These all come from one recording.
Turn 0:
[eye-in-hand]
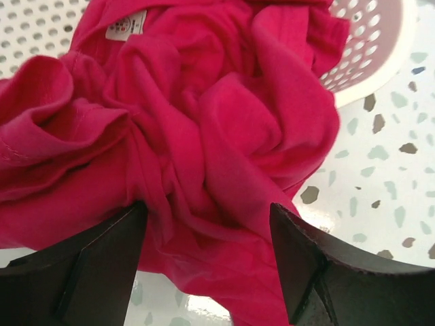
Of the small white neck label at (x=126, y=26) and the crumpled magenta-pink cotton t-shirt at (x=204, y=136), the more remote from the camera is the small white neck label.
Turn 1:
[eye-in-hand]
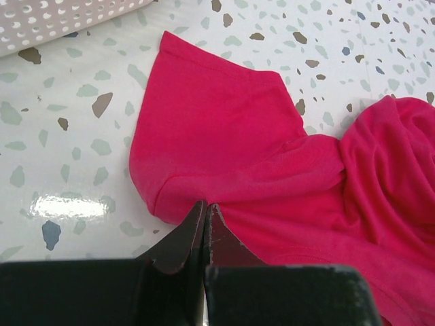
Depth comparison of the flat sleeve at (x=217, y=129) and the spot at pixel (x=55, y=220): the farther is the flat sleeve at (x=217, y=129).
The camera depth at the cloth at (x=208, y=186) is 21 cm.
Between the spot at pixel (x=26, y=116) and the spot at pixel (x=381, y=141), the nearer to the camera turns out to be the spot at pixel (x=26, y=116).
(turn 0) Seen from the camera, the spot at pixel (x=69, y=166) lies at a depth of 12 cm.
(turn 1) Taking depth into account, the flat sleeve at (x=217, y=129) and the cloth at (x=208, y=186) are 7 cm apart.
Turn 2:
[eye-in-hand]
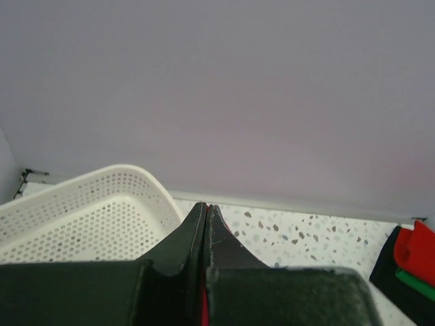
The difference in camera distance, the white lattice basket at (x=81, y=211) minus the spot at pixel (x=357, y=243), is -15 cm.
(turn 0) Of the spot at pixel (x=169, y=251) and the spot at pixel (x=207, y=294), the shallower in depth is the spot at pixel (x=169, y=251).
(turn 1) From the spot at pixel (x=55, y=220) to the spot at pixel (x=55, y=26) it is 16 cm.
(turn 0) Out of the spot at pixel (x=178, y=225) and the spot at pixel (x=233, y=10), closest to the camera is the spot at pixel (x=178, y=225).
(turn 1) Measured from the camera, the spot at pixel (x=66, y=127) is 22 cm away.
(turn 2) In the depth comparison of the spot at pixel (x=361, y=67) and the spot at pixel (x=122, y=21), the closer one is the spot at pixel (x=122, y=21).
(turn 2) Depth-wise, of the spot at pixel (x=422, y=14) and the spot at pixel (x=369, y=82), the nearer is the spot at pixel (x=422, y=14).
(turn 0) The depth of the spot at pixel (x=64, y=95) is 13 cm.
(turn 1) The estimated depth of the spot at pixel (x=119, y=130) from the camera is 24 cm.
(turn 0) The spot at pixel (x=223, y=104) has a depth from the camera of 13 cm.
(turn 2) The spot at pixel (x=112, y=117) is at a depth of 50 cm.
